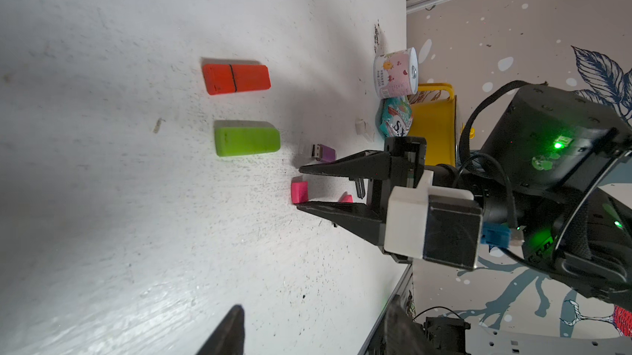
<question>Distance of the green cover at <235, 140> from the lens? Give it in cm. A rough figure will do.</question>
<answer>16</answer>
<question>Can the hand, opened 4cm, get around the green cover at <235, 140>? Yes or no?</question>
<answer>Yes.</answer>
